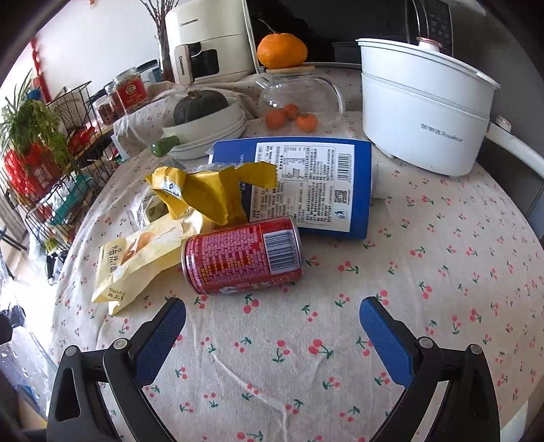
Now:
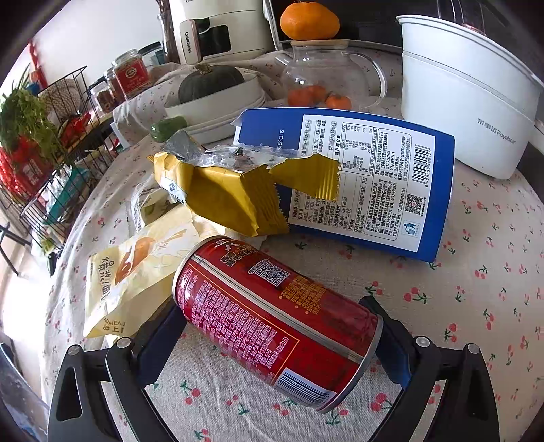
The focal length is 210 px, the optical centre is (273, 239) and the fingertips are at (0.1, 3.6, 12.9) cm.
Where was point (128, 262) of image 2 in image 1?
[133, 250]
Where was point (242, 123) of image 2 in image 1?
[214, 151]
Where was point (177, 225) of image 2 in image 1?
[170, 224]
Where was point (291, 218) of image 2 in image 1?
[252, 218]
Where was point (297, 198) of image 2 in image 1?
[255, 202]
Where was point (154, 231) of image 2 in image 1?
[154, 228]
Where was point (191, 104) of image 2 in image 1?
[184, 125]
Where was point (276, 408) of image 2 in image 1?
[236, 346]
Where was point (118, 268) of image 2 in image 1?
[124, 253]
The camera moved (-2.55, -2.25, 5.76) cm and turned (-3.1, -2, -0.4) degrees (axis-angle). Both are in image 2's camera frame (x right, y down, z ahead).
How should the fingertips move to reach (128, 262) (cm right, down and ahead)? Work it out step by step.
In image 1: (133, 250)
Lens distortion: too large to triangulate
Estimated depth ≈ 14.5 cm
Right of the camera ≈ -12.1 cm
Down from the camera ≈ 1.9 cm
Offset = (right, down, depth) - fingertips = (-12.1, 1.9, 14.5) - (0.1, 3.6, 12.9) = (-12.2, -1.7, 1.6) cm
Would the fingertips close on that exact spot? no
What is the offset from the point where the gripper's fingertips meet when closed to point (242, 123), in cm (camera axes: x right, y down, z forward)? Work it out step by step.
In image 1: (214, 151)
Lens distortion: too large to triangulate
Estimated depth ≈ 14.3 cm
Right of the camera ≈ -2.4 cm
Down from the camera ≈ -9.0 cm
Offset = (right, down, depth) - fingertips = (-2.4, -9.0, 14.3) - (0.1, 3.6, 12.9) = (-2.5, -12.6, 1.4) cm
Would the fingertips close on that exact spot? no
